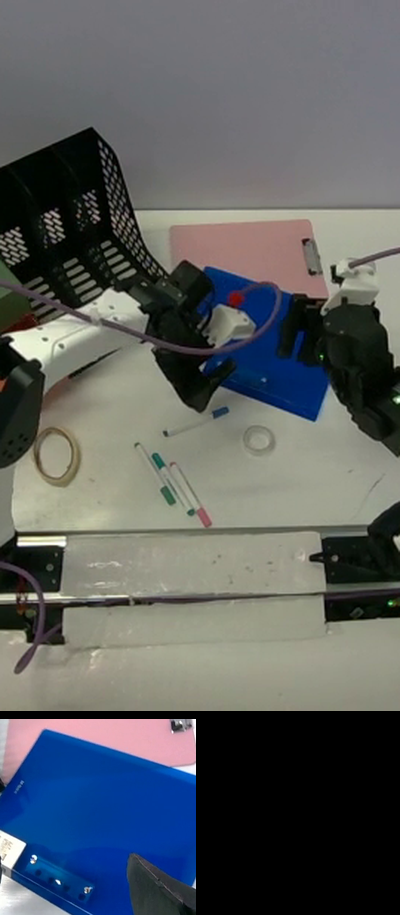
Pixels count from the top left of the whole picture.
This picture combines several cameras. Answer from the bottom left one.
The range from the camera to the blue plastic folder at (123, 819) is 15.7 inches.
Seen from the camera, point (101, 741) lies at a depth of 18.1 inches.
The estimated depth of point (18, 752) from the camera is 18.9 inches.
The camera is separated from point (77, 847) by 15.4 inches.
The straight-line distance between point (18, 752) and the blue plastic folder at (123, 819) is 8.8 inches.
Comparing how far point (96, 836) and point (0, 872) are from the camera, the farther is point (96, 836).
Point (77, 819) appears at a camera distance of 16.1 inches.
